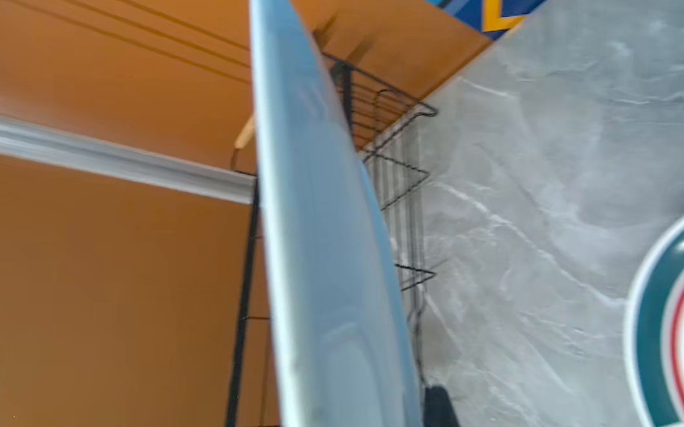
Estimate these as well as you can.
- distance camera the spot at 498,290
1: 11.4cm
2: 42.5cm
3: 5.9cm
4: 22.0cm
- 2: 42.5cm
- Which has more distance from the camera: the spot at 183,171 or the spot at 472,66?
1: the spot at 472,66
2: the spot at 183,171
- 2: the spot at 183,171
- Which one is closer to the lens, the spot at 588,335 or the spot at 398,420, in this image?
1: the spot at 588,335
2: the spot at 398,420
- 2: the spot at 398,420
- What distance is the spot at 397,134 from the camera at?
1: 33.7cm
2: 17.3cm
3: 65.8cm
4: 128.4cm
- 3: 65.8cm
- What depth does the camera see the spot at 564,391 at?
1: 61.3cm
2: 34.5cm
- 2: 34.5cm
